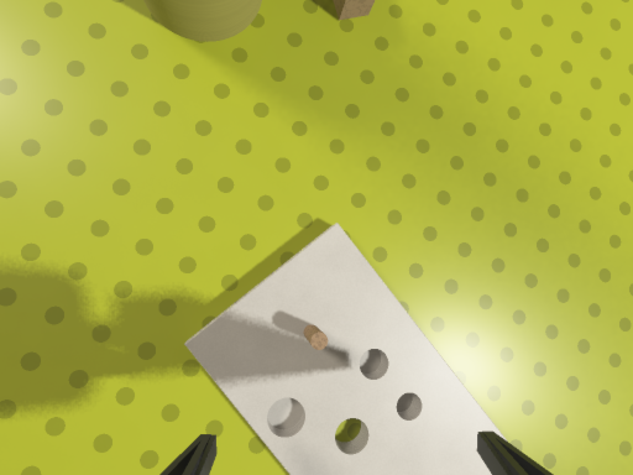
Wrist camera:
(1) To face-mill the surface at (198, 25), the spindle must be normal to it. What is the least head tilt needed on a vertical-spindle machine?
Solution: 88°.
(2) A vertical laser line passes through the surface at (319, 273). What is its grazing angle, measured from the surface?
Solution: 90°.
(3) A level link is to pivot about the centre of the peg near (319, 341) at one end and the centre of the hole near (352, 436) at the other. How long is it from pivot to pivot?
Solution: 49 mm.
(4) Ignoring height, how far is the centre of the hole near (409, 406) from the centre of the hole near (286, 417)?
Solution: 56 mm.
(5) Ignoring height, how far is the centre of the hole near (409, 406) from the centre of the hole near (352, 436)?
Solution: 29 mm.
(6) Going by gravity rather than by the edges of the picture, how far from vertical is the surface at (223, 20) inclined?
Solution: 2°.
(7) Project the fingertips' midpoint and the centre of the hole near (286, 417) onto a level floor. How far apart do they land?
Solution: 17 mm.
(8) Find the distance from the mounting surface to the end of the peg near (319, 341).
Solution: 21 mm.
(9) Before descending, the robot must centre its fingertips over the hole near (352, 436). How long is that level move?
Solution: 22 mm.
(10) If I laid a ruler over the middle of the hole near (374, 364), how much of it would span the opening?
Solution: 14 mm.
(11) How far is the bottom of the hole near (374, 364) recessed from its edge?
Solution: 10 mm.
